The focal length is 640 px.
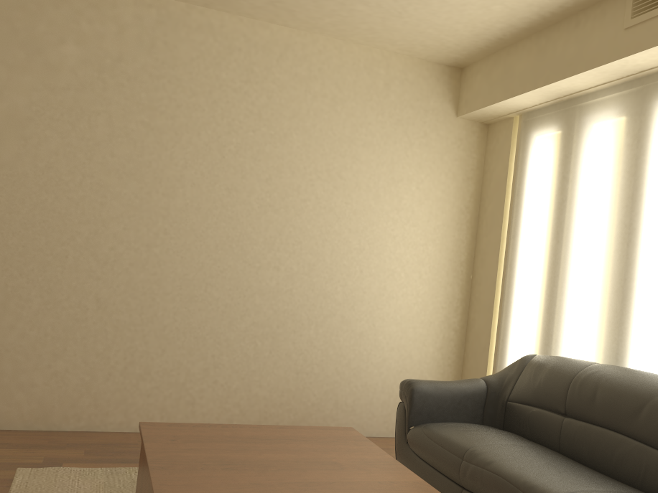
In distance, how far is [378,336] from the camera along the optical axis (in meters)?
4.96

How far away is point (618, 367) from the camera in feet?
11.0

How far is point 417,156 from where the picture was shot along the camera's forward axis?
5069mm

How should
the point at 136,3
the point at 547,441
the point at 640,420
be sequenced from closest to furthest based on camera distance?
the point at 640,420 < the point at 547,441 < the point at 136,3

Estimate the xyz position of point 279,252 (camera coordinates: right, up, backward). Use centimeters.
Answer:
(-36, -4, -469)

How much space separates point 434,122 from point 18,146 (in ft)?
9.99

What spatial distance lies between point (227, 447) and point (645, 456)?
1.87 meters

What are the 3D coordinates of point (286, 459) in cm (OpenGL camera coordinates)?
(-17, -86, -256)

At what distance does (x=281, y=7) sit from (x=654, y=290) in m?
2.94

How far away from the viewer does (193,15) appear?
448cm

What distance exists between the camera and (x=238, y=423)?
460 cm

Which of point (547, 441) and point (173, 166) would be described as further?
point (173, 166)

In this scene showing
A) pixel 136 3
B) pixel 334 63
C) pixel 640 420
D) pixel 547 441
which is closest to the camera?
pixel 640 420

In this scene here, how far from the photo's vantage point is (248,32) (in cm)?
461

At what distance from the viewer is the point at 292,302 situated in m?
4.73

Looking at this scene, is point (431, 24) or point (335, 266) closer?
point (431, 24)

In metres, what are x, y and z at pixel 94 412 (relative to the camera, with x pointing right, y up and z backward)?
(-1.58, -1.12, -4.27)

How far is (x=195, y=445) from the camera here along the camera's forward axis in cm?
262

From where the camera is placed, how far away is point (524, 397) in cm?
375

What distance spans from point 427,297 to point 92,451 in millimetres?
2685

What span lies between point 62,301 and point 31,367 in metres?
0.47

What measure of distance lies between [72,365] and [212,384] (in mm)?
946

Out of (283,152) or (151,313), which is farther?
(283,152)
